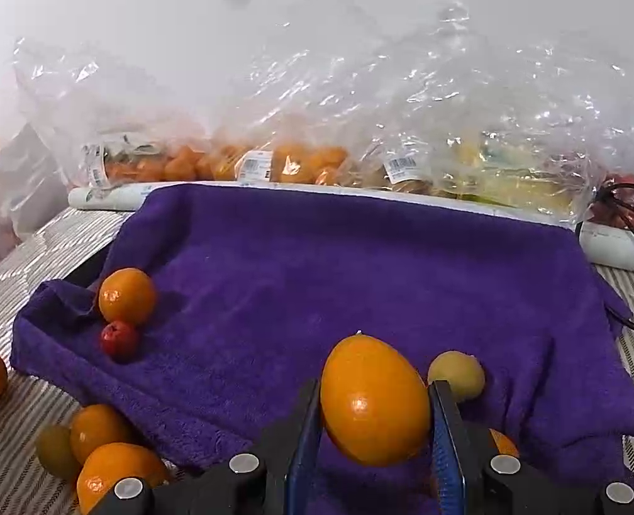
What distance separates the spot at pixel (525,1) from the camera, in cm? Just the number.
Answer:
30.5
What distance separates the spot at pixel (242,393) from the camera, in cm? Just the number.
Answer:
18.1
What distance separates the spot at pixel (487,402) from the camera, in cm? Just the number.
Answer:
15.4
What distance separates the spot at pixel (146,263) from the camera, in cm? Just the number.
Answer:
28.5
